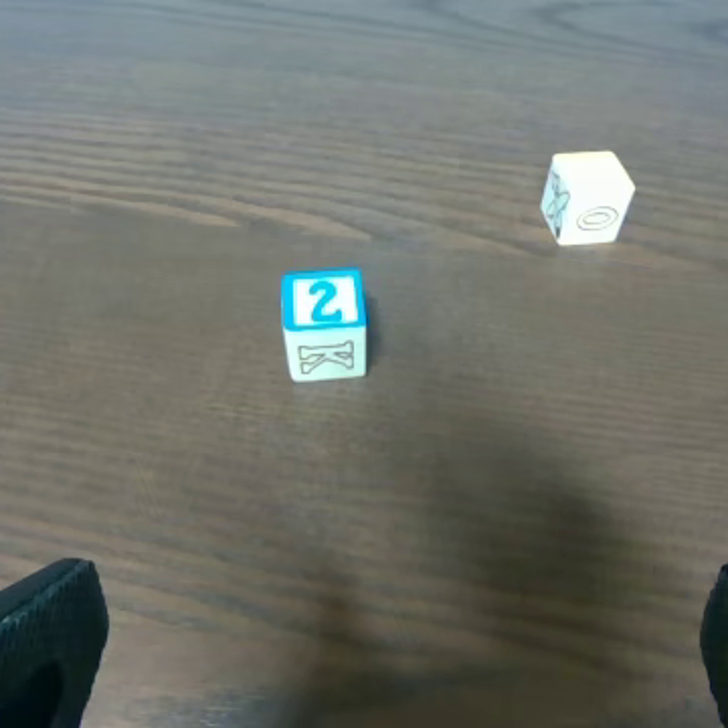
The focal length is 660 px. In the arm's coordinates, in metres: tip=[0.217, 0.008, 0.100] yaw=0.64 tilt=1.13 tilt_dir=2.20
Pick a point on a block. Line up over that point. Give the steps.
Block: at (324, 312)
Going straight down, the gripper lands: below the image
Offset right in the image ≈ -0.024 m
Offset up in the image ≈ 0.130 m
Image right, in the arm's axes = (cos(yaw), sin(yaw)) = (cos(0.64), sin(0.64)) = (0.802, 0.597)
Image up, in the arm's axes = (-sin(yaw), cos(yaw)) = (-0.597, 0.802)
Move = offset right × image right + offset up × image up = -0.024 × (0.802, 0.597) + 0.130 × (-0.597, 0.802) = (-0.097, 0.090) m
Goal = tip + move = (0.217, 0.008) + (-0.097, 0.090) = (0.120, 0.098) m
Distance to move = √((-0.097)² + 0.090²) = 0.132 m
Lined up already (within 0.02 m)? 0.132 ≥ 0.02, so no
